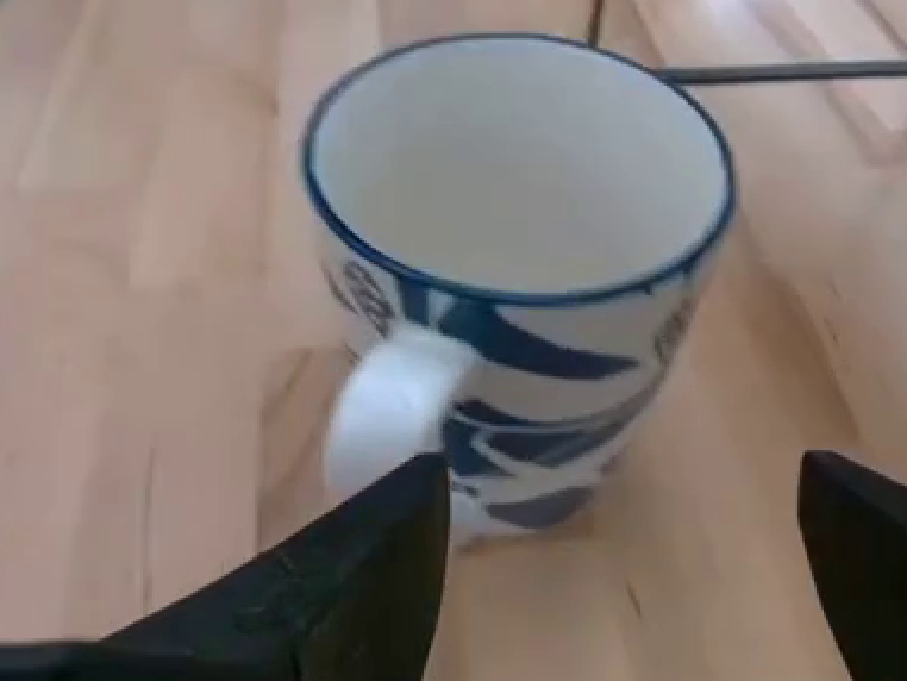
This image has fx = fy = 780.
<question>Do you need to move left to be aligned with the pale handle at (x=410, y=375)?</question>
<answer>Yes.</answer>
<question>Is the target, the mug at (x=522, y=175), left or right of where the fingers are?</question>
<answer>Left.</answer>
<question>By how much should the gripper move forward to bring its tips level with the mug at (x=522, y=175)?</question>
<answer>9.4 cm.</answer>
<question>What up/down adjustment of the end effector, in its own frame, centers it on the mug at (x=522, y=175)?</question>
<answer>2.9 cm up.</answer>
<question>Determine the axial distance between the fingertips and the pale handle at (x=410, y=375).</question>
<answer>2.4 cm.</answer>
